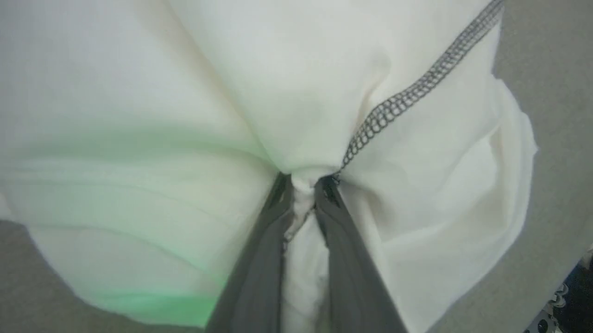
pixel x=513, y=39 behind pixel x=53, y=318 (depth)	7.9 centimeters
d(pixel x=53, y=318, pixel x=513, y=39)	33.4 centimeters
